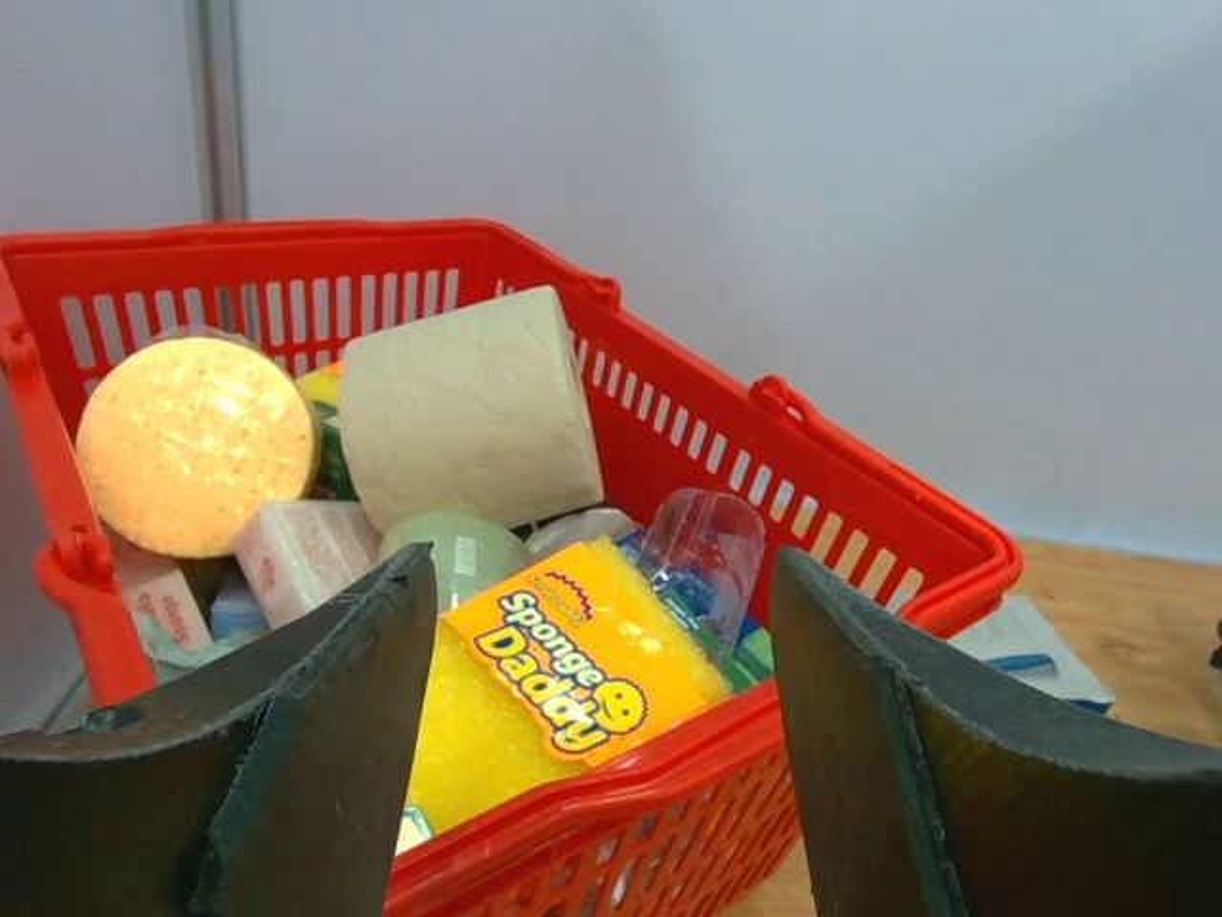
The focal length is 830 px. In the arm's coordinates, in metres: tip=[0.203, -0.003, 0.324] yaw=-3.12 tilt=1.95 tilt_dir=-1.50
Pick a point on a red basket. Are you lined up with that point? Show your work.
Red basket: pixel (653, 835)
Going straight down, the gripper lands at: (551, 841)
Offset right in the picture ≈ 0.037 m
Offset up in the picture ≈ 0.050 m
Picture right, in the arm's axes = (cos(yaw), sin(yaw)) = (cos(-3.12), sin(-3.12)) = (-1.000, -0.022)
Picture up, in the arm's axes = (-sin(yaw), cos(yaw)) = (0.022, -1.000)
Move = offset right * picture right + offset up * picture up = 0.037 * (-1.000, -0.022) + 0.050 * (0.022, -1.000) = (-0.036, -0.051) m
Goal = tip + move = (0.203, -0.003) + (-0.036, -0.051) = (0.167, -0.054) m
Length of the move = sqrt((-0.036)^2 + (-0.051)^2) = 0.062 m
Lined up (within 0.02 m)? 0.062 >= 0.02, so no
